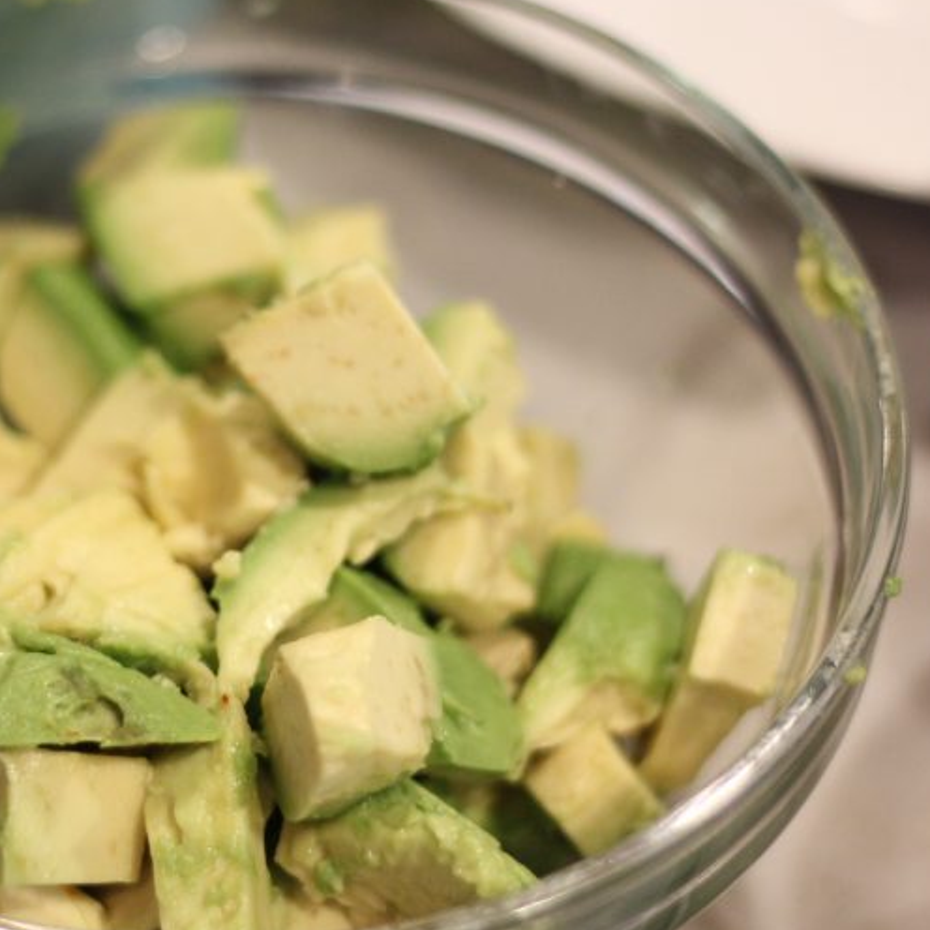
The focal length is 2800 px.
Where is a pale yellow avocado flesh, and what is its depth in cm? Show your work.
Location: (349, 374)
Edge pixels: (261, 310), (443, 443)
Size in the image = √((443 − 261)² + (443 − 310)²) = 225 px
Physical size ≈ 2.5 cm
Depth = focal length × physical size / size in the image = 2800 × 2.5 / 225 = 31.1 cm
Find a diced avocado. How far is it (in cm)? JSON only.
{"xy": [4, 694], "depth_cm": 28.1}
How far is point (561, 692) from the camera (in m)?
0.306
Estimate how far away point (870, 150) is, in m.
0.365
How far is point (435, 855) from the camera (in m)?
0.279
